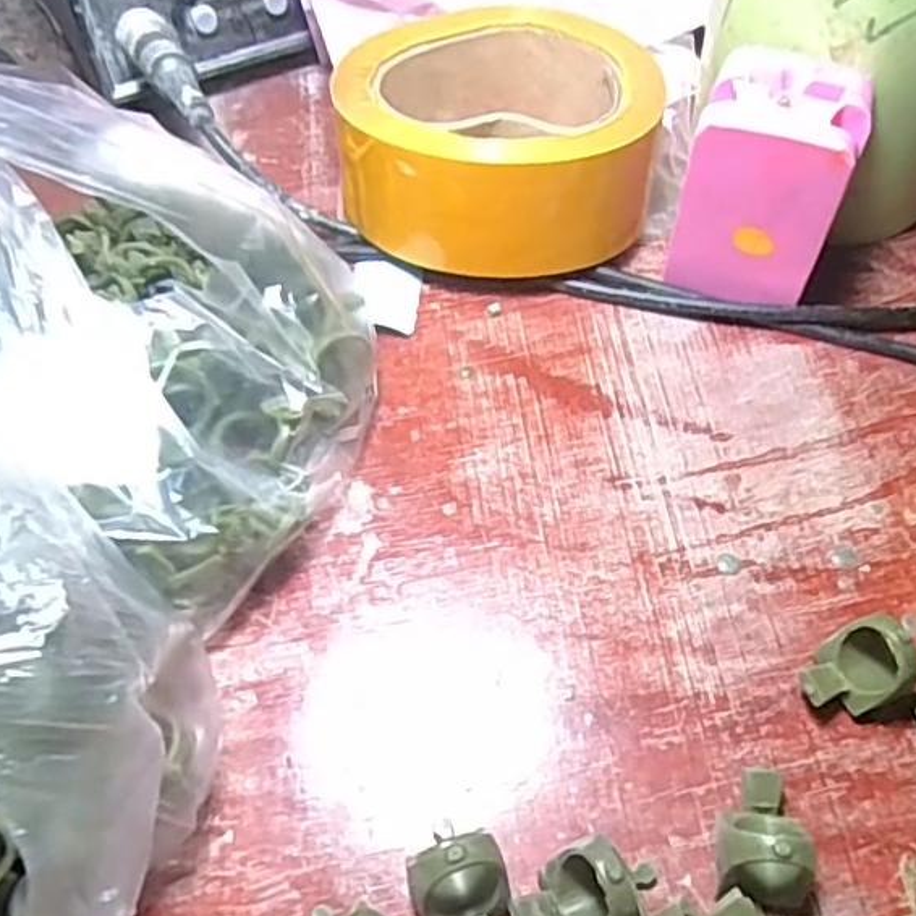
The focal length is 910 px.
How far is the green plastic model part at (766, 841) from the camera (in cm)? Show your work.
Edges: (766, 767), (766, 910)
Real span ≈ 3.3 cm
Span in pixels = 910 - 767 = 143 px
Depth = focal length · real span / span in pixels = 910 · 3.3 / 143 = 21.0 cm
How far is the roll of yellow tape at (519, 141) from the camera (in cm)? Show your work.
Edges: (329, 95), (667, 95)
Real span ≈ 11.8 cm
Span in pixels = 667 - 329 = 338 px
Depth = focal length · real span / span in pixels = 910 · 11.8 / 338 = 31.8 cm
